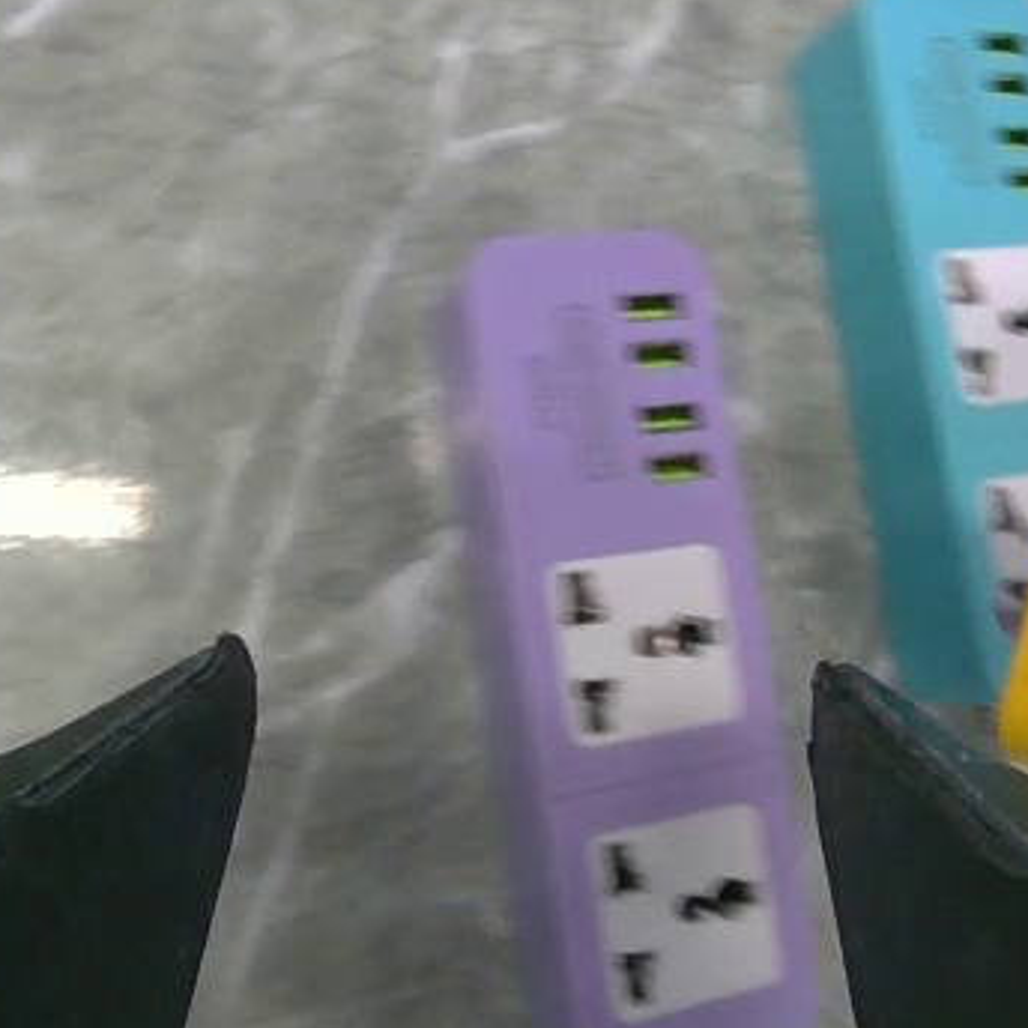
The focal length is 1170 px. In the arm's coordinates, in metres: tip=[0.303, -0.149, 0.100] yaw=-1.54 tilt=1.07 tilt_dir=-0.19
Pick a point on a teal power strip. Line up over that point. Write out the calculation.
Teal power strip: at (948, 207)
Going straight down, the gripper lands at: (387, 692)
Gap right in the picture ≈ 0.109 m
Gap up in the picture ≈ 0.103 m
Picture right, in the arm's axes = (cos(yaw), sin(yaw)) = (cos(-1.54), sin(-1.54)) = (0.031, -1.000)
Picture up, in the arm's axes = (-sin(yaw), cos(yaw)) = (1.000, 0.031)
Move = gap right · picture right + gap up · picture up = 0.109 · (0.031, -1.000) + 0.103 · (1.000, 0.031) = (0.106, -0.106) m
Goal = tip + move = (0.303, -0.149) + (0.106, -0.106) = (0.409, -0.255) m
Length of the move = √(0.106² + (-0.106)²) = 0.150 m
Already lined up (within 0.02 m)? 0.150 ≥ 0.02, so no
